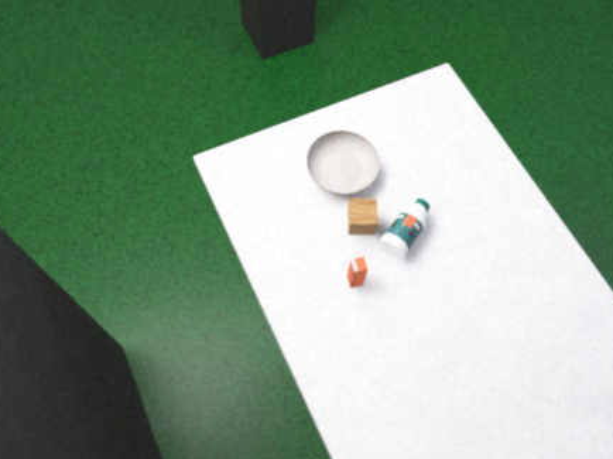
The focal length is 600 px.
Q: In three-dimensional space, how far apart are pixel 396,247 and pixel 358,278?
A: about 3.5 inches
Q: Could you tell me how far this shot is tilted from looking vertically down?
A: about 24°
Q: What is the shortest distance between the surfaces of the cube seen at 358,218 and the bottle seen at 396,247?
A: about 0.6 inches
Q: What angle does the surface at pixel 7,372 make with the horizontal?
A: about 90°
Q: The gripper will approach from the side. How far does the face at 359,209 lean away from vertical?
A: about 90°
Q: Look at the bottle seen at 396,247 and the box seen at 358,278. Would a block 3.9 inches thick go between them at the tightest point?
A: no
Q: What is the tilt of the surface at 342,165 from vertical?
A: about 90°
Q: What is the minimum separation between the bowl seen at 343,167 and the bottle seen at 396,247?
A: about 2.9 inches
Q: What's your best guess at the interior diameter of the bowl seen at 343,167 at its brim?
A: about 5.3 inches
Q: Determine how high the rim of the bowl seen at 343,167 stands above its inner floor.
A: about 1.3 inches
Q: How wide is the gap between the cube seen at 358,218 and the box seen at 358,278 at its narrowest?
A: about 2.8 inches
